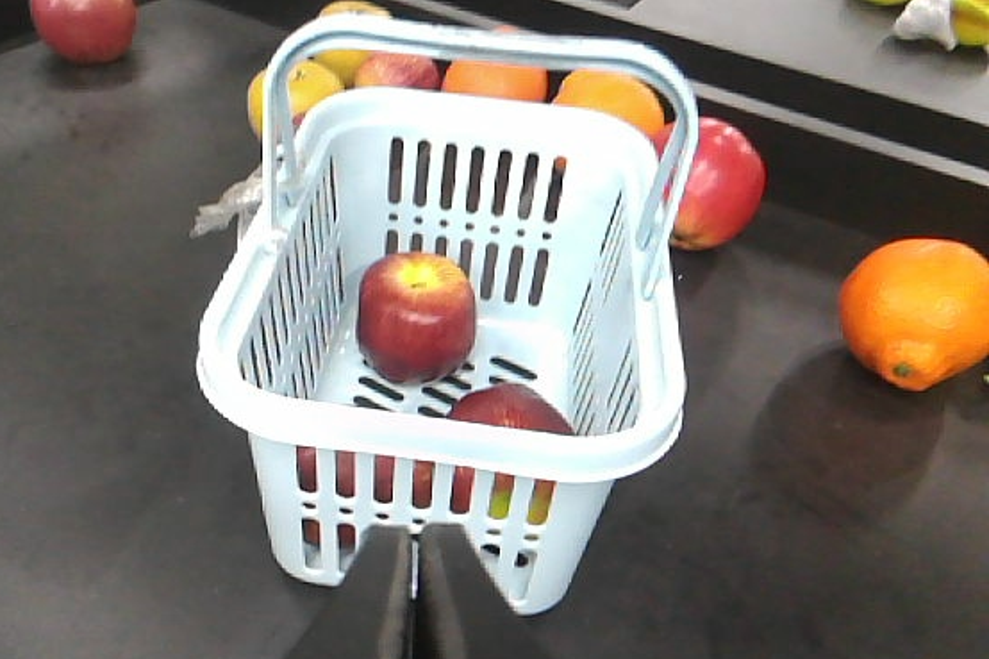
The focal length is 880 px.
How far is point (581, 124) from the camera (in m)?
0.503
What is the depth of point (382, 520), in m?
0.374
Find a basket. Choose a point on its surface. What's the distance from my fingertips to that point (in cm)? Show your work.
Where the fingertips would meet: at (418, 592), depth ≈ 12.0 cm
Basket: at (436, 440), depth ≈ 31.9 cm
Forward = object depth − fingertip depth = 31.9 − 12.0 = 19.9 cm
Right of the fingertips ≈ 0.7 cm
Down from the fingertips ≈ -0.5 cm
Distance = √(forward² + right² + down²) = √(19.9² + 0.7² + (-0.5)²) = 19.9 cm
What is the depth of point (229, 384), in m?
0.327
